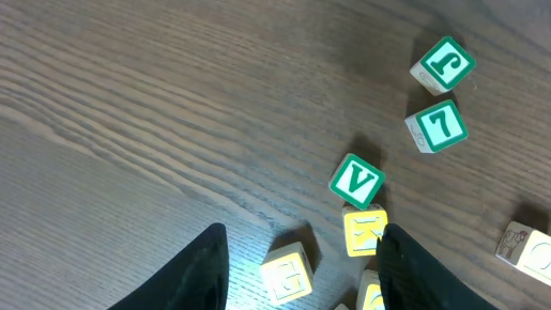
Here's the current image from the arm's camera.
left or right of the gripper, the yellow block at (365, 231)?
right
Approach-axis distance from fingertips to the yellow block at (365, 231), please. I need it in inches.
4.5
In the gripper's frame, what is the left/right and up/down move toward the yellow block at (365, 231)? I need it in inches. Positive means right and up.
(1.8, -4.1)
